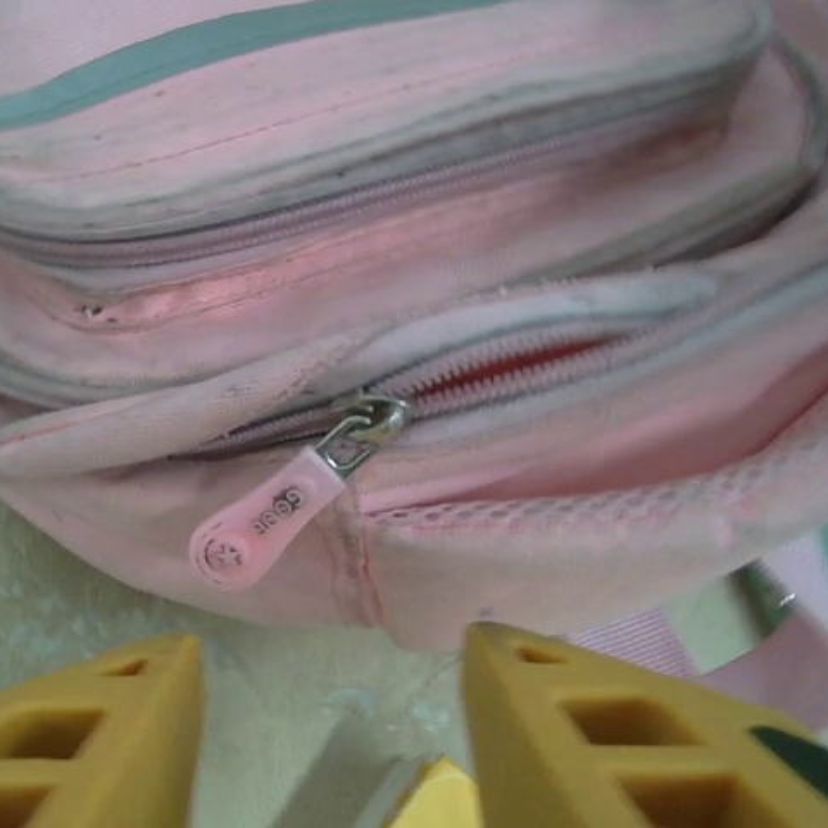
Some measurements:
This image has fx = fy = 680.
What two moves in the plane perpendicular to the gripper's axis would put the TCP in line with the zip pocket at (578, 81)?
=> 5.8 centimetres right, 7.2 centimetres up
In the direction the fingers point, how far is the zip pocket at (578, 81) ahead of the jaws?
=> 10.2 centimetres
